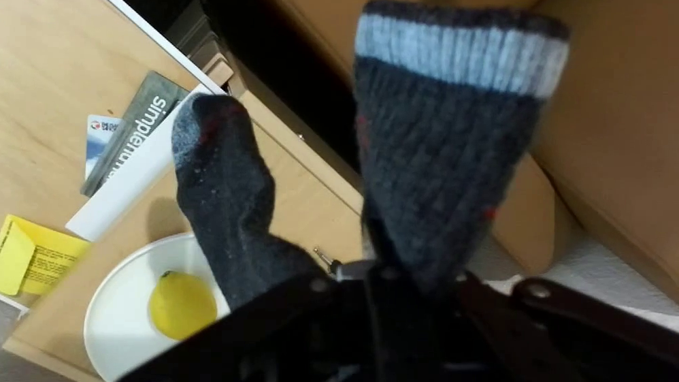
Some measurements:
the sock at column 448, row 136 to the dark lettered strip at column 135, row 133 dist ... 0.456 m
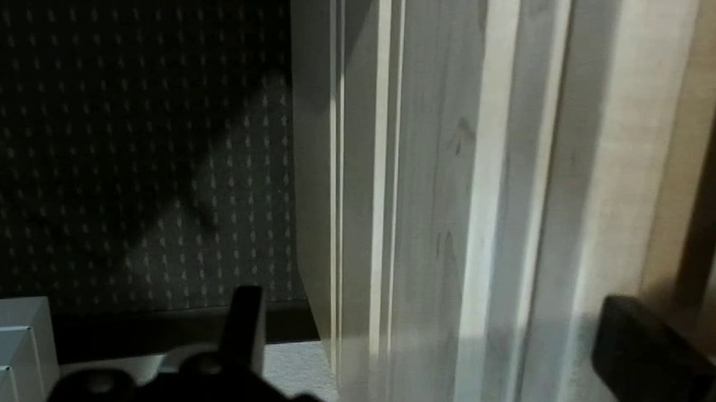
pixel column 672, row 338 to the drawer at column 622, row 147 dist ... 0.045 m
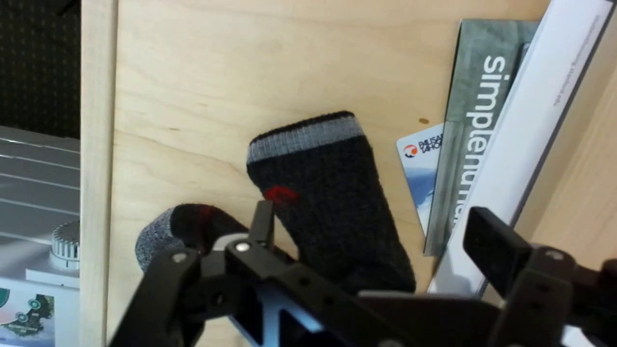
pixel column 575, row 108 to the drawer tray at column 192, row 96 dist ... 0.221 m
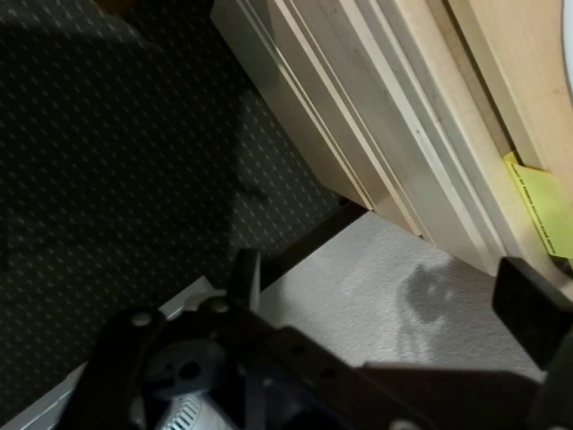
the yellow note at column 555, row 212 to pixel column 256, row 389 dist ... 0.287 m
